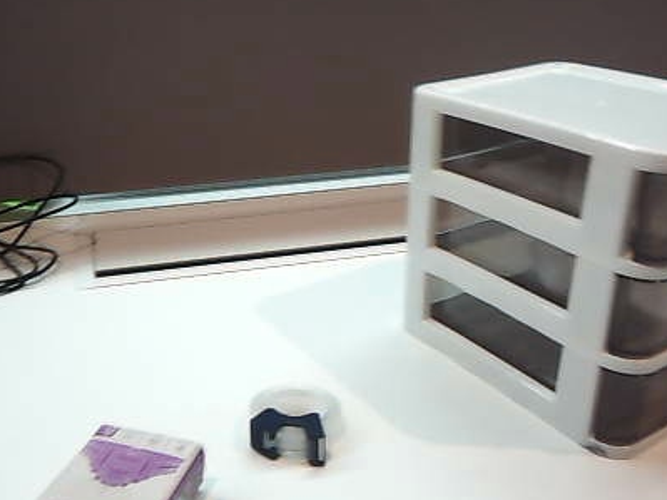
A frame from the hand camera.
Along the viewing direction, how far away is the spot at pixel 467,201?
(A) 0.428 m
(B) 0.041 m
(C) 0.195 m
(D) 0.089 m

(A)

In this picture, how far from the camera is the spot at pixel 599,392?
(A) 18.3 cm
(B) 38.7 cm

(B)

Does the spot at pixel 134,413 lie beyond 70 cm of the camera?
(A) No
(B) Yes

(A)

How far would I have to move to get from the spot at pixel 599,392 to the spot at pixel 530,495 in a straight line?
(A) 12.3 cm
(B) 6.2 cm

(B)

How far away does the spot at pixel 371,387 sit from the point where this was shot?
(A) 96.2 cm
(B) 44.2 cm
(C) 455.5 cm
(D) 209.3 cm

(B)

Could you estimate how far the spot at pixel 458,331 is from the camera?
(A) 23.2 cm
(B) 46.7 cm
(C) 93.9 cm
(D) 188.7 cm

(B)

